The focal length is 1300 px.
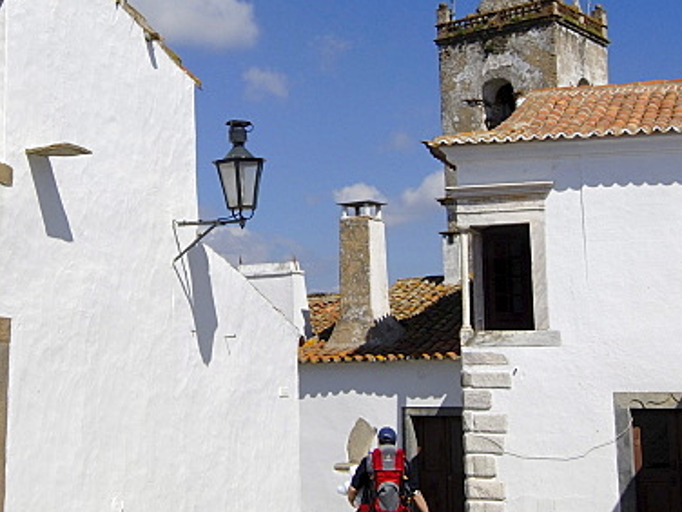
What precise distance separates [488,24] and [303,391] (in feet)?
51.6

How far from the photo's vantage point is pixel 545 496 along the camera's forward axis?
16078mm

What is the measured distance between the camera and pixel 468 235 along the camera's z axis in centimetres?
1665

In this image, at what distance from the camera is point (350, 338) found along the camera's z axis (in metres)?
19.2

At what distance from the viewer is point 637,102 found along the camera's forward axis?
58.0 feet

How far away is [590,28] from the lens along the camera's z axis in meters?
32.9

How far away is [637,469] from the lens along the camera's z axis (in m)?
15.9

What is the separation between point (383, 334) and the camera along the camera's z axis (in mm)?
19222

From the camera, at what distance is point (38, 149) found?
814 centimetres

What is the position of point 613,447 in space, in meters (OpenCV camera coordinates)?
(3.15, 2.22, 15.93)

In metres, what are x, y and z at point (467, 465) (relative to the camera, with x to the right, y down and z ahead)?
(1.49, 2.52, 16.27)

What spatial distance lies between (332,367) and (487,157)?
162 inches

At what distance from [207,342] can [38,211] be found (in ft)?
9.91

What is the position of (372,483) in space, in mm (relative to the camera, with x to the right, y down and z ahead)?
(248, 1916, 11294)

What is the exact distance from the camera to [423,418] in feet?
60.2
